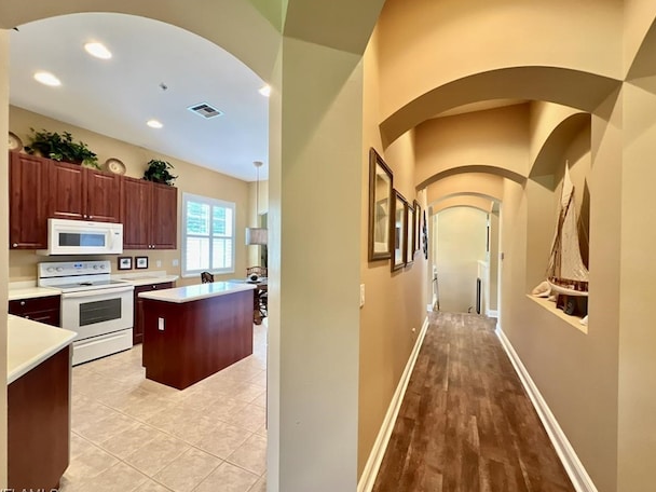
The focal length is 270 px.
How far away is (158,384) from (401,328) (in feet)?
8.62

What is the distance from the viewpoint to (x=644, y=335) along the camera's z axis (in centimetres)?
138

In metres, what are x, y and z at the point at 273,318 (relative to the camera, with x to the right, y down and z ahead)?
(-0.25, 0.33, 1.21)

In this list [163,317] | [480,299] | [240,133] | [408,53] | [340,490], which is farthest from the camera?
[480,299]

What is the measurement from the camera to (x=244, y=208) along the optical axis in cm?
673

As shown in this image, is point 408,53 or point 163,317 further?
point 163,317

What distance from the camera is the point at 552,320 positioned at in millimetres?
2387

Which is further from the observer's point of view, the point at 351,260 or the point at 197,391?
the point at 197,391

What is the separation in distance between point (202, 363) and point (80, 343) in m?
1.65

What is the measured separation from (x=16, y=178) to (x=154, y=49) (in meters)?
2.26

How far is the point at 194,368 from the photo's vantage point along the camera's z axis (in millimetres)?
2878

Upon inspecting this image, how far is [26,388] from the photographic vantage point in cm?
124

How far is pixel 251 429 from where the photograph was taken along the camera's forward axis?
7.14ft

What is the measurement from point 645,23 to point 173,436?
12.2ft

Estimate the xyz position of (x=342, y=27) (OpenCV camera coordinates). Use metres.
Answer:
(0.06, -0.87, 1.12)

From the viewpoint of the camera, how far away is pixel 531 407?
2.66 meters

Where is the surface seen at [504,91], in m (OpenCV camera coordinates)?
(1.14, -1.00, 1.83)

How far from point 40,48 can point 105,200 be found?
1968mm

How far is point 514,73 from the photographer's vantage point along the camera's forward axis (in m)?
1.64

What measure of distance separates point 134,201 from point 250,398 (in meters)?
3.42

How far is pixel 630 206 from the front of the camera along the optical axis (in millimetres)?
1435

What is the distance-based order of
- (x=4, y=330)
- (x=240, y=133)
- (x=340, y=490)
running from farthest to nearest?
1. (x=240, y=133)
2. (x=340, y=490)
3. (x=4, y=330)

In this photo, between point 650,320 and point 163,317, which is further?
point 163,317
